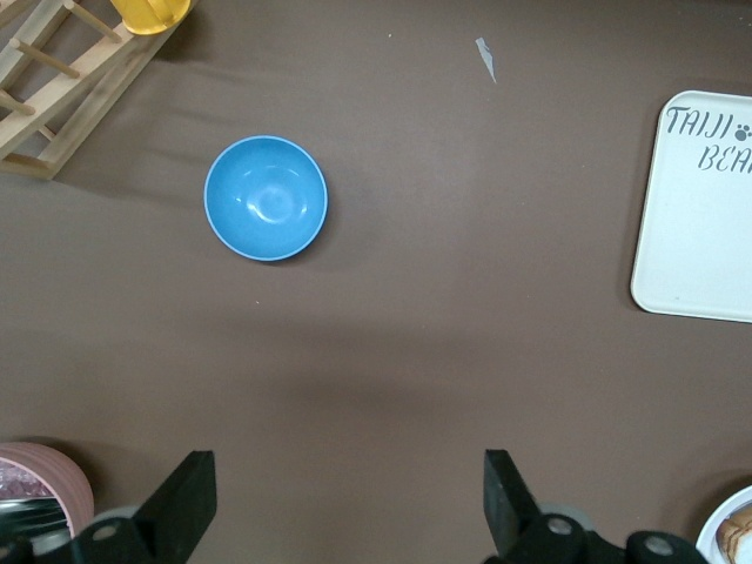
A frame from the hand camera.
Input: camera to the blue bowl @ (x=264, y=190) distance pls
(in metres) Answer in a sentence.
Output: The blue bowl is at a depth of 0.530 m.
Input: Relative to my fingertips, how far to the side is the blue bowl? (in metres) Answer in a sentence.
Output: For the fingers to line up with the blue bowl, the hand should shift 0.124 m to the left.
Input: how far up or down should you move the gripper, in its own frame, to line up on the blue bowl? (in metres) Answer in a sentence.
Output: Viewed through the wrist-mounted camera, the blue bowl is displaced vertically from the gripper's boresight by 0.142 m up.
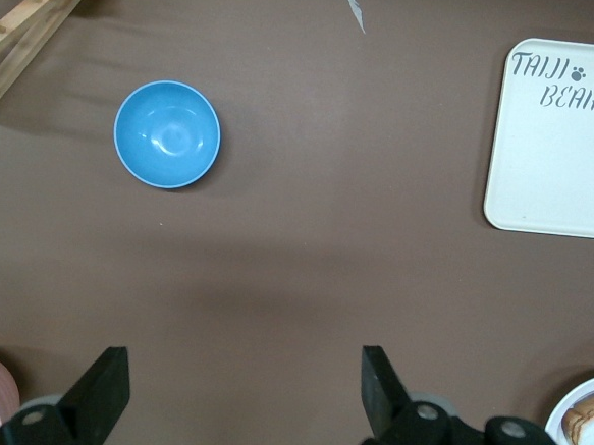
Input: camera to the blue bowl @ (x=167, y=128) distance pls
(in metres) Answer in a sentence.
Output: The blue bowl is at a depth of 0.534 m.
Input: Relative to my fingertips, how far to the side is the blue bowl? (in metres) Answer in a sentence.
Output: For the fingers to line up with the blue bowl, the hand should shift 0.131 m to the left.
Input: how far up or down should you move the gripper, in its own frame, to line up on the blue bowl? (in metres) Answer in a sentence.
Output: Viewed through the wrist-mounted camera, the blue bowl is displaced vertically from the gripper's boresight by 0.133 m up.
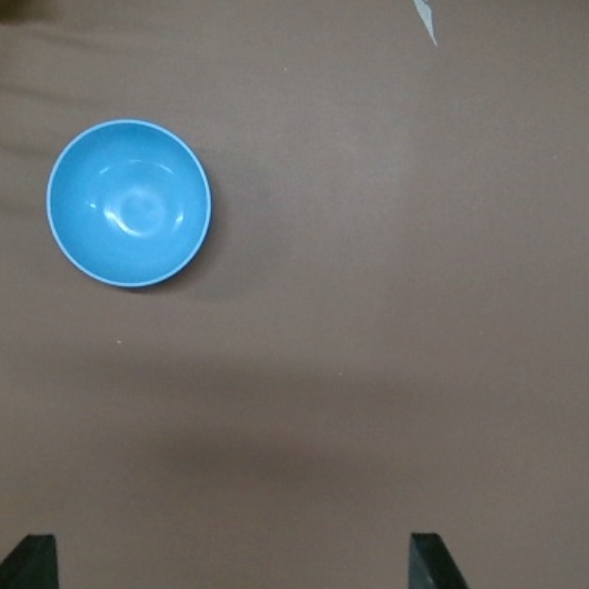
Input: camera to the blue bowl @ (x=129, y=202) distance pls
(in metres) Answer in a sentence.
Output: The blue bowl is at a depth of 0.523 m.
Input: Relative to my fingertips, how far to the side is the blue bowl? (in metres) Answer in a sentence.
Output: For the fingers to line up with the blue bowl, the hand should shift 0.115 m to the left.
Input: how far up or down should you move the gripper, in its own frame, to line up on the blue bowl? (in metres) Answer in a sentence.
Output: Viewed through the wrist-mounted camera, the blue bowl is displaced vertically from the gripper's boresight by 0.134 m up.
